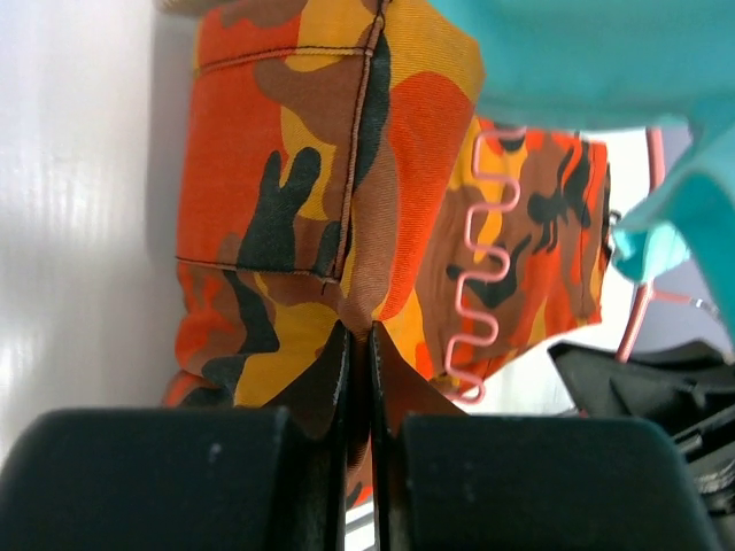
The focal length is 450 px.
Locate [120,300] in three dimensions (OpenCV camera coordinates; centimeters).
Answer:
(-11.6, 1.0, 20.8)

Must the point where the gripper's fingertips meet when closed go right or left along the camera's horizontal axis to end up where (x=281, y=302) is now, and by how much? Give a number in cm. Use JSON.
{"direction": "left", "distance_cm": 2.7}

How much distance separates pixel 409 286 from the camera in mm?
146

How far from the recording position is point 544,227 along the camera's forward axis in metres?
0.402

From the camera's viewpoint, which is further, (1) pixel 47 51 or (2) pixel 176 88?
(2) pixel 176 88

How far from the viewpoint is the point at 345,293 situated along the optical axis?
0.449 ft

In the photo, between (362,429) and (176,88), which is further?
(176,88)

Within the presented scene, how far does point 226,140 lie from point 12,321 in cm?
11.8

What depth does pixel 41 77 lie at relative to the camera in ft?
0.588

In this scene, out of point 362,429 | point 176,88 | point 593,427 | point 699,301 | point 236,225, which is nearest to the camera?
point 593,427

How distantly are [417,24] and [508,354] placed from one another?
1.118 feet

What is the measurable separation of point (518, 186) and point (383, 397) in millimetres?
317

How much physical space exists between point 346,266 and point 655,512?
0.113m

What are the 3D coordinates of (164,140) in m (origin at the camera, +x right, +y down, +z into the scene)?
(-0.096, -0.065, 0.211)

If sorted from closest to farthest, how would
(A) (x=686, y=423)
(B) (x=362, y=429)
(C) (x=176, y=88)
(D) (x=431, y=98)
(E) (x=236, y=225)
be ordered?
(B) (x=362, y=429) < (D) (x=431, y=98) < (E) (x=236, y=225) < (C) (x=176, y=88) < (A) (x=686, y=423)

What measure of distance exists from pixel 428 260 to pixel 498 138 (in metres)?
0.111

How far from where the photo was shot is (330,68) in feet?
0.462

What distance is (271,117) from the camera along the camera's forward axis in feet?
0.505

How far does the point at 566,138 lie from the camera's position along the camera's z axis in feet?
1.300

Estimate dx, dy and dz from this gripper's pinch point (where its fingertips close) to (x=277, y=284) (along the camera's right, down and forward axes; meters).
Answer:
(-0.028, -0.016, 0.008)

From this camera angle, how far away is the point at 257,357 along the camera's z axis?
0.169 metres

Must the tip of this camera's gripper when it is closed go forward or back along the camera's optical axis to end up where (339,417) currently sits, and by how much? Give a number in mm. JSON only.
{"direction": "back", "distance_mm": 75}

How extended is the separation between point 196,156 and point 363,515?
0.944 feet

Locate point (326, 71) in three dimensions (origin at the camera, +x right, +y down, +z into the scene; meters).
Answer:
(-0.013, -0.065, 0.142)

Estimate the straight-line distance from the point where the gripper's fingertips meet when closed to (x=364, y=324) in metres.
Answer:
0.015

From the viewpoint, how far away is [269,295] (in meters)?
0.162

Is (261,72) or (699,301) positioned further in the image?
(699,301)
